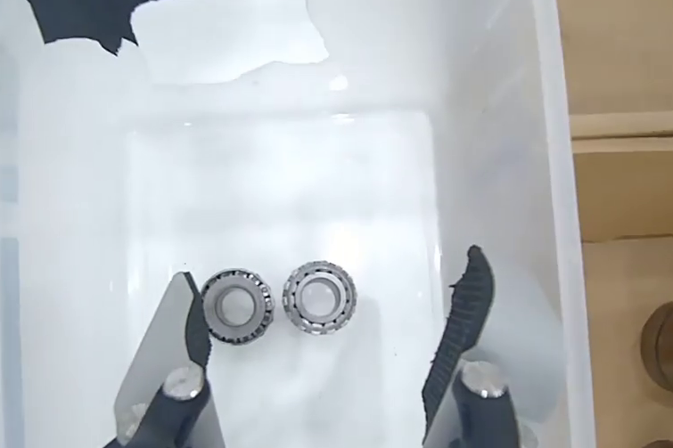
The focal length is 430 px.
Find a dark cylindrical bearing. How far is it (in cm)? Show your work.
Position in the image: (236, 297)
Endpoints: (231, 269), (245, 342)
Span in pixels = √((245 − 231)² + (342 − 269)²) = 74 px
Actual span ≈ 3.7 cm
Distance = focal length × actual span / span in pixels = 430 × 3.7 / 74 = 21.5 cm
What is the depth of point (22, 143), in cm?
16.0
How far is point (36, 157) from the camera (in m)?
0.172
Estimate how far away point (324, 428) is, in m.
0.221
